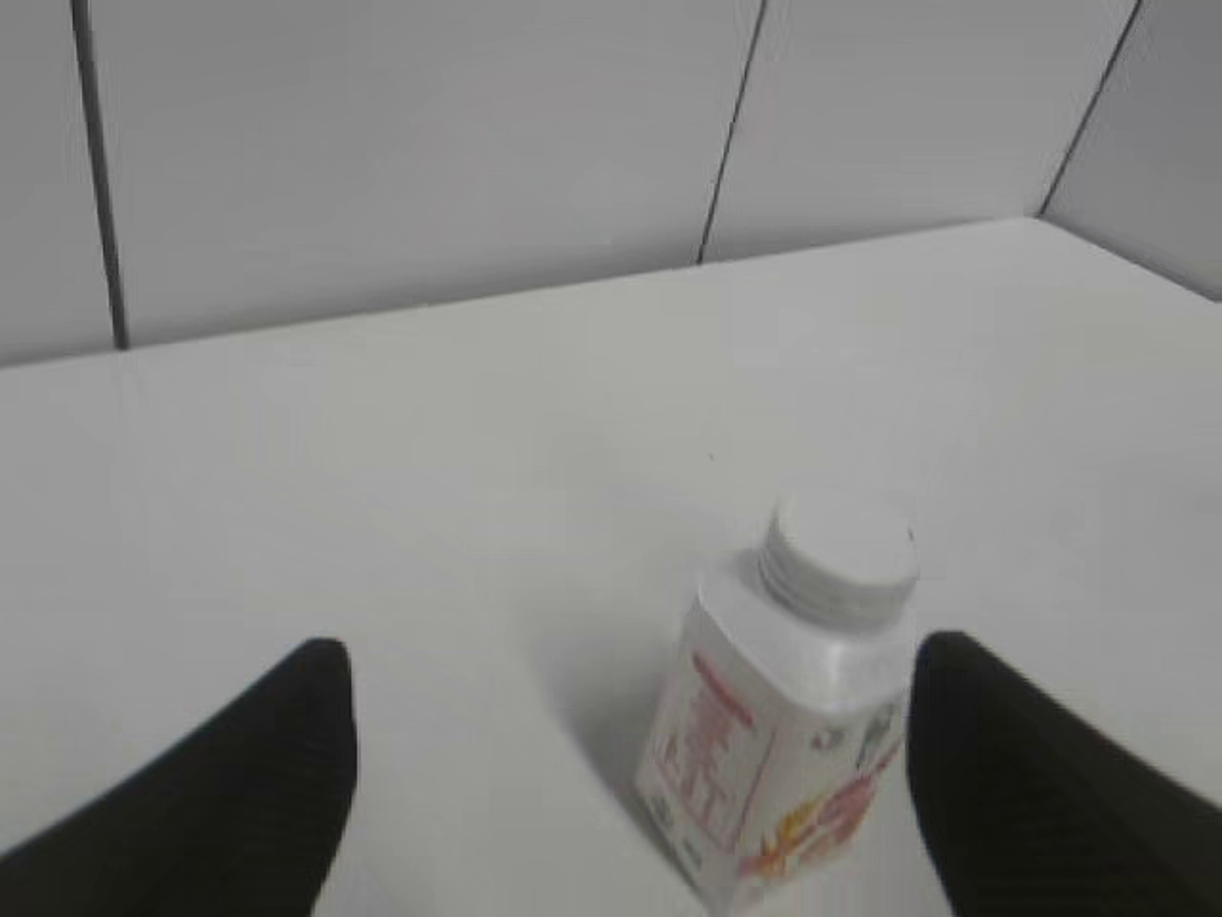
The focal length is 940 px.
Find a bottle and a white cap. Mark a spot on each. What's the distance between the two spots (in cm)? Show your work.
Bottle: pixel (778, 725), depth ≈ 23.3 cm
White cap: pixel (837, 554), depth ≈ 23.3 cm
Gap across the image ≈ 4.5 cm
Depth gap = 23.3 - 23.3 = 0.0 cm
Straight-line distance = sqrt(gap across the image^2 + depth gap^2) = sqrt(4.5^2 + 0.0^2) = 4.5 cm
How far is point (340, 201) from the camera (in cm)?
46.4
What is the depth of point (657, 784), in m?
0.279
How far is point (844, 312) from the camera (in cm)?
57.7
